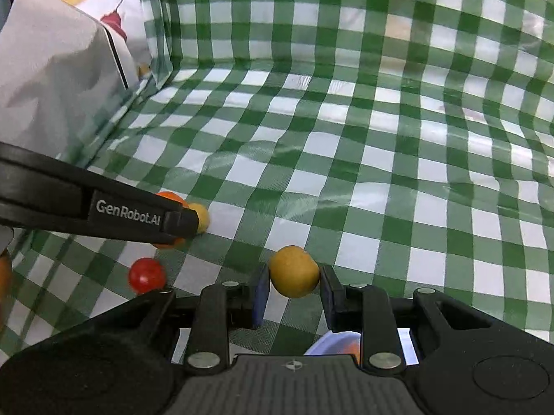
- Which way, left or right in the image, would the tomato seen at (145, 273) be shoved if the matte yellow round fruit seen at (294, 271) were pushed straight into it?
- left
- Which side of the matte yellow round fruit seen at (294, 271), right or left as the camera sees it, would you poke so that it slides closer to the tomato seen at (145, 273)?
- right
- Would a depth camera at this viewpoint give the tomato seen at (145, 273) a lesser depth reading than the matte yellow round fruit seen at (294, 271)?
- no
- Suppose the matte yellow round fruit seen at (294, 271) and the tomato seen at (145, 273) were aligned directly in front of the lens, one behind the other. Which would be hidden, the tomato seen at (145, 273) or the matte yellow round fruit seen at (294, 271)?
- the tomato
